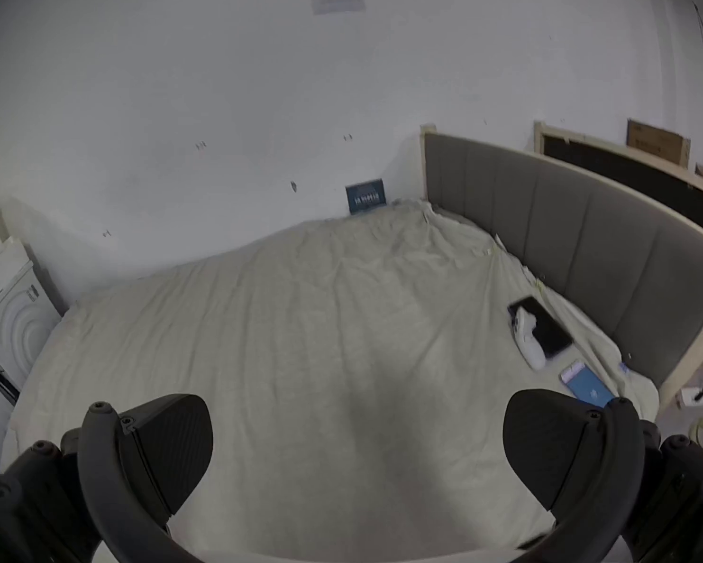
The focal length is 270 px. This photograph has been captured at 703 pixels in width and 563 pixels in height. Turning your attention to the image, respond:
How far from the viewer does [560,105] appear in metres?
1.100

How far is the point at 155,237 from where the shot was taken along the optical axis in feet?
3.402

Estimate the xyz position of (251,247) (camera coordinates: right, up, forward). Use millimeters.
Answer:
(-420, 137, 1080)

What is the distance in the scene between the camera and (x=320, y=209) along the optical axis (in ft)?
3.880

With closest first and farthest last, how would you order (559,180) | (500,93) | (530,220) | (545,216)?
(559,180), (545,216), (530,220), (500,93)

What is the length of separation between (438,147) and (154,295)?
49.75 inches

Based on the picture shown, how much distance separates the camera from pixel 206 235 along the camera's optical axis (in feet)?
3.616

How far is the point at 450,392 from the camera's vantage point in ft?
1.456

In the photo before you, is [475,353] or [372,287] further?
[372,287]

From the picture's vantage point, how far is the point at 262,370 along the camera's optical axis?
21.87 inches

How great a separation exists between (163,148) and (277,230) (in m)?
0.637

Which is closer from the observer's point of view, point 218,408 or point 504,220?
point 218,408

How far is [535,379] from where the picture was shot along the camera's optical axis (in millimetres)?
412

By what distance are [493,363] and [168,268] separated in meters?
1.364

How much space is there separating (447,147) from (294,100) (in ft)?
2.059

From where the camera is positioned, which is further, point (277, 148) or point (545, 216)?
point (277, 148)

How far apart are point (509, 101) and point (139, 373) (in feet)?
6.346

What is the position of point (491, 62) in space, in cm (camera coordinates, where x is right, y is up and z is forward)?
(69.9, 108.5, 92.2)

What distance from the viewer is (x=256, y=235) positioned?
1168mm

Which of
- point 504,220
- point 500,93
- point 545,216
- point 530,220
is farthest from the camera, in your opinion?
point 500,93

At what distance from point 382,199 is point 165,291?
1.031m

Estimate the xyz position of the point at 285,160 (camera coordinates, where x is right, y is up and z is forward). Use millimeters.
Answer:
(-279, 499, 1026)

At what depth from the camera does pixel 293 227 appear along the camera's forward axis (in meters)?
1.165
